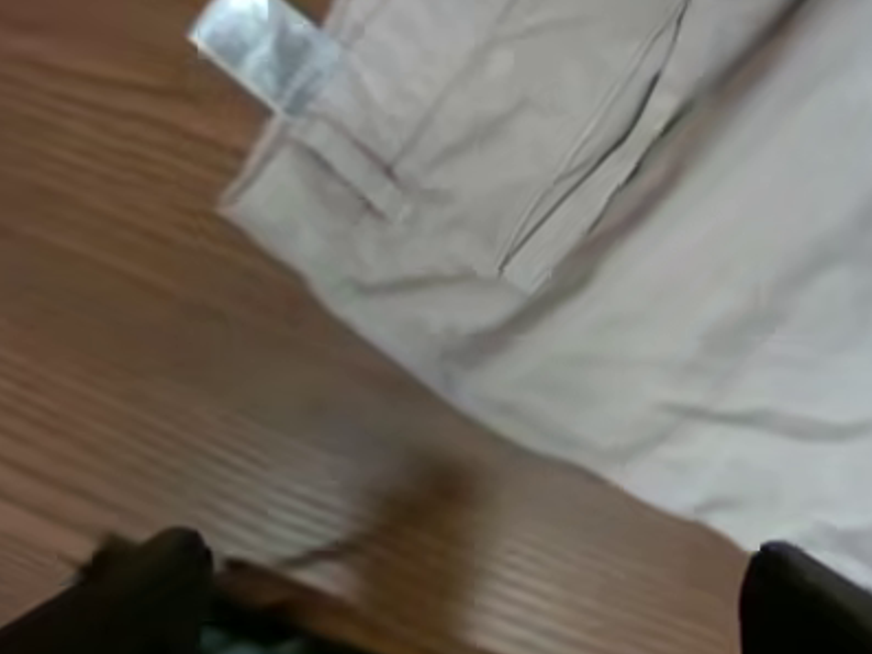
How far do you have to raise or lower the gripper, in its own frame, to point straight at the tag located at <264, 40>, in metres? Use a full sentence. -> In gripper coordinates, the vertical correction needed to align with the tag located at <264, 40> is 0.045 metres up.
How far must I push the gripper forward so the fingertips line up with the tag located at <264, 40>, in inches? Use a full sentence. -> The remaining forward travel before the fingers are even with the tag located at <264, 40> is 9.5 inches.
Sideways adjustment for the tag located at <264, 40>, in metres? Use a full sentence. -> The lateral shift required before the jaws line up with the tag located at <264, 40> is 0.089 metres to the left.
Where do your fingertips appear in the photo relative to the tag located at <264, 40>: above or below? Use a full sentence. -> The fingertips appear below the tag located at <264, 40> in the photo.
